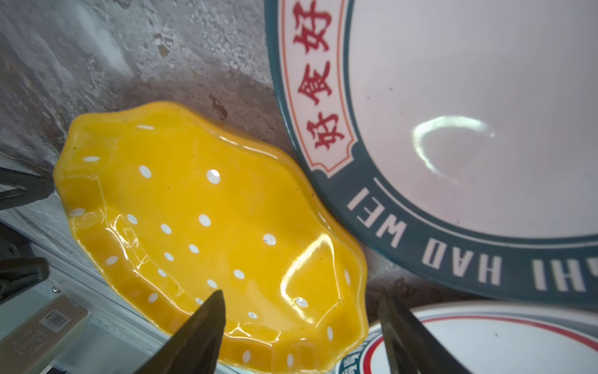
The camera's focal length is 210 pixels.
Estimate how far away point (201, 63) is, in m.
0.094
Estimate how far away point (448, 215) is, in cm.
8.7
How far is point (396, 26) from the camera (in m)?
0.066
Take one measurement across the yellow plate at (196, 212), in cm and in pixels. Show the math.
Real span ~ 17.5 cm
Opposite edges: (60, 157), (365, 315)
Span in the image = sqrt((365 - 60)**2 + (315 - 157)**2) = 343 px
